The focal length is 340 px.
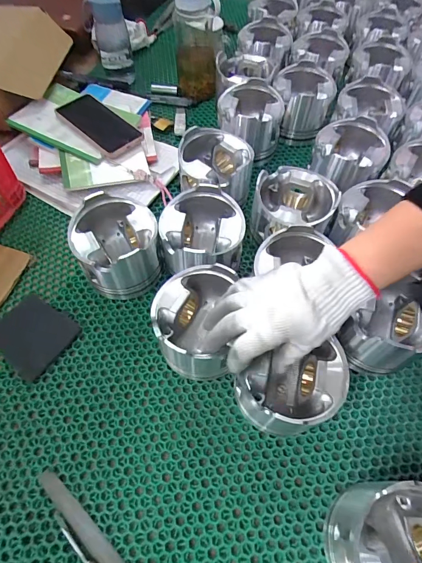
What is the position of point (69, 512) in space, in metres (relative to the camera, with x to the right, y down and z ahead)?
(-0.148, 0.241, 0.356)

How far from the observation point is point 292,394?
38.8cm

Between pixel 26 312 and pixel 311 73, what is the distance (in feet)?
2.051

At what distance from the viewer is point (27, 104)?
60.1cm

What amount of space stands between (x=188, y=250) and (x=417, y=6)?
2.786ft

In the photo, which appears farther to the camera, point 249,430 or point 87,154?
point 87,154

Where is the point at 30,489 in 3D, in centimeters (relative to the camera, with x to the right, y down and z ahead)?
(-19.3, 22.3, 36.6)

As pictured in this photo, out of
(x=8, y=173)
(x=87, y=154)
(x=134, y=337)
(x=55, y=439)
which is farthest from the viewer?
(x=87, y=154)

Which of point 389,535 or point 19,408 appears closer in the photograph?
point 389,535

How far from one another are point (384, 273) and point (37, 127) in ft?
1.950

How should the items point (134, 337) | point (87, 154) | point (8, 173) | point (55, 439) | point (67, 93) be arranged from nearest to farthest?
point (55, 439), point (134, 337), point (8, 173), point (87, 154), point (67, 93)

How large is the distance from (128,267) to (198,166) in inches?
7.29

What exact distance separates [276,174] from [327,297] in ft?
0.870

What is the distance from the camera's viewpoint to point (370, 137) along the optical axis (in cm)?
54.9

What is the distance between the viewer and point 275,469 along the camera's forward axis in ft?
1.253

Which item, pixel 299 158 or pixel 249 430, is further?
pixel 299 158

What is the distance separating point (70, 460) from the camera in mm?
382

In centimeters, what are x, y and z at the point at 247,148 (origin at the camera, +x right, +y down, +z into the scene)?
(5.5, -20.3, 52.3)

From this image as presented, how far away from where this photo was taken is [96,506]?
1.184 ft

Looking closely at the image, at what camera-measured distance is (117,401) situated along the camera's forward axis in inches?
16.33

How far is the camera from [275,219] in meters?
0.459

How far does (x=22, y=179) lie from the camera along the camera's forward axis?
57.5 cm

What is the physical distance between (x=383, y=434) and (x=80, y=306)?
1.364ft
